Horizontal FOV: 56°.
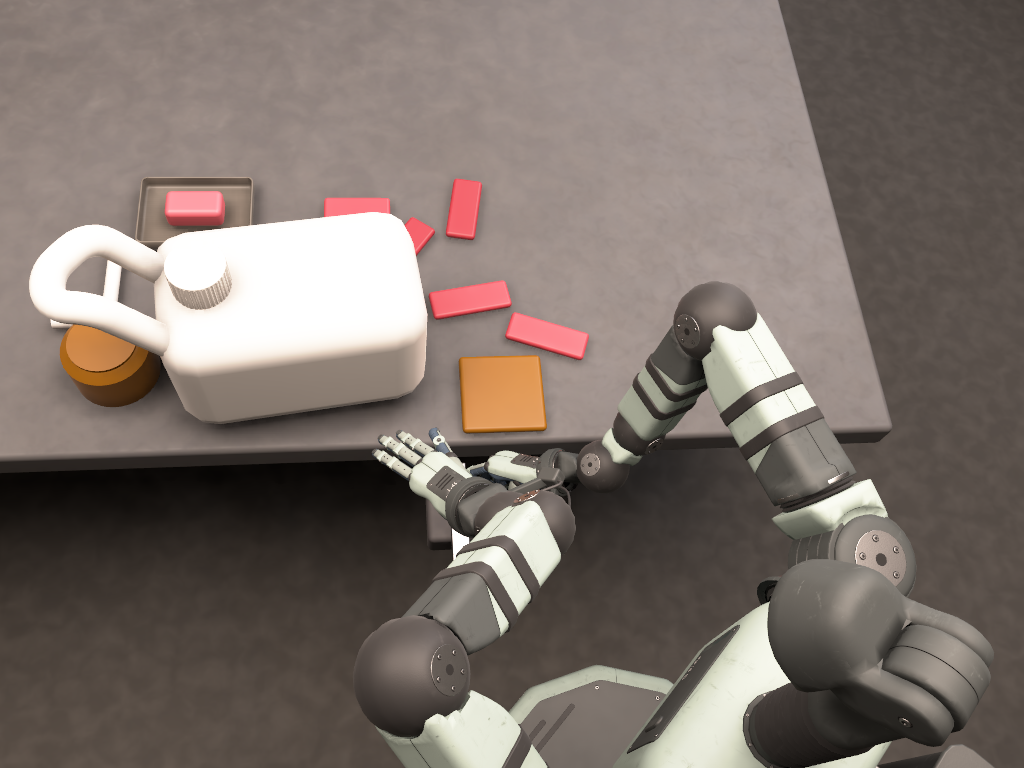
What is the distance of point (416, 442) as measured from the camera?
1156 mm

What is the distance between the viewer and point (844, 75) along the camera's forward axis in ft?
9.493

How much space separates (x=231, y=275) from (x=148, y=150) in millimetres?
509

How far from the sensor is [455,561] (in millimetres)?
864

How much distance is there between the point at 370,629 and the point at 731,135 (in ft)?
4.030

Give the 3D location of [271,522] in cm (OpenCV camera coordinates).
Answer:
(-52.6, 30.3, 212.6)

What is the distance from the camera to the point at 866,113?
2835 mm

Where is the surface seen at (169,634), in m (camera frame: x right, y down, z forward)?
(-0.705, 0.516, 2.001)

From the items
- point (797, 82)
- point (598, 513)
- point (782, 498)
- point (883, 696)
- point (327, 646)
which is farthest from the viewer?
point (598, 513)

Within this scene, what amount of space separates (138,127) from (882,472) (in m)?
1.786

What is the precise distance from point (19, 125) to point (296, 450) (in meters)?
0.771

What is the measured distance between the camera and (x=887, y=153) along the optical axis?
2774 millimetres

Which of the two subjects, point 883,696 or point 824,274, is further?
point 824,274

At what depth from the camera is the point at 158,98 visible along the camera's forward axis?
170.4 cm

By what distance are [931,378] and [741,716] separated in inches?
72.07

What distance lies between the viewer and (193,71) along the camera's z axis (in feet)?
5.703

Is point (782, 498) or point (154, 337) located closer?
point (782, 498)

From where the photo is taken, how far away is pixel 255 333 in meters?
1.259

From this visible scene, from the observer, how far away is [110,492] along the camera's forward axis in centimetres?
212.0

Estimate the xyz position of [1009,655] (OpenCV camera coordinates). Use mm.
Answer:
(1104, 603, 2158)

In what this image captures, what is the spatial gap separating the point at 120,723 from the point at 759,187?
1.599 meters

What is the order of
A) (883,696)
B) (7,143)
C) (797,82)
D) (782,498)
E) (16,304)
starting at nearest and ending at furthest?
(883,696), (782,498), (16,304), (7,143), (797,82)

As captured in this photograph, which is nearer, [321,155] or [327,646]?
[321,155]
